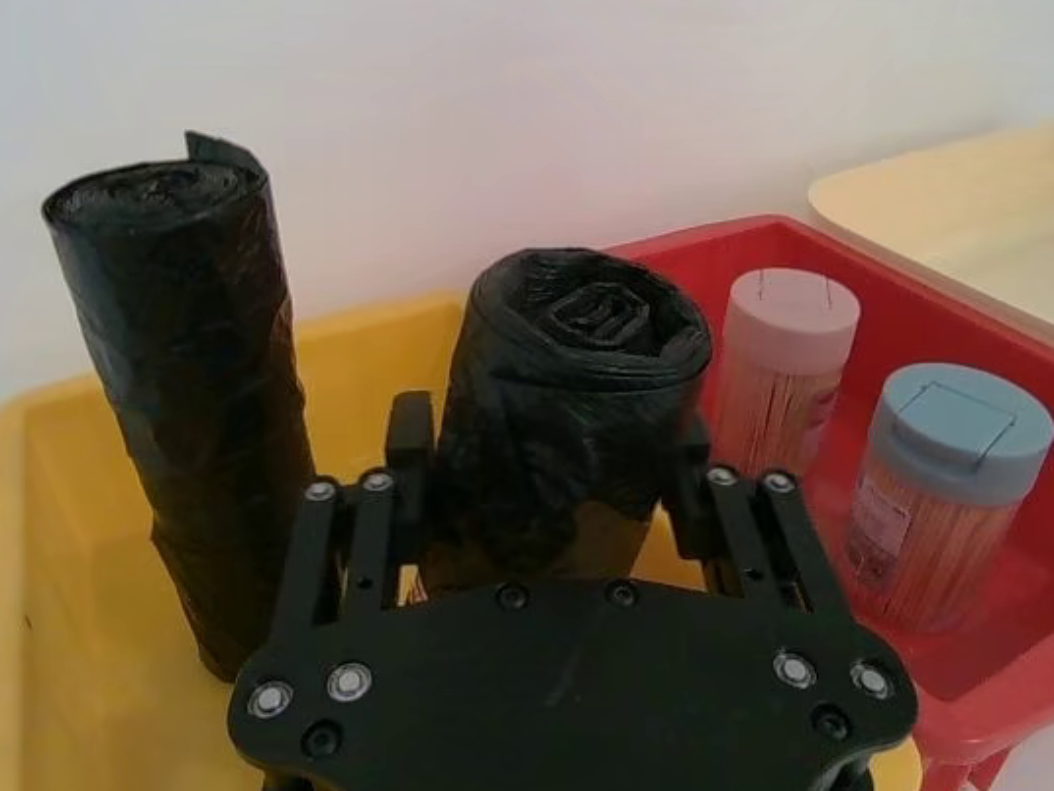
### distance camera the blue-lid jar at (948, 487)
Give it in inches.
about 9.2 in

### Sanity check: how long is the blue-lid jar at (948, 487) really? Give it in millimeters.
about 88 mm

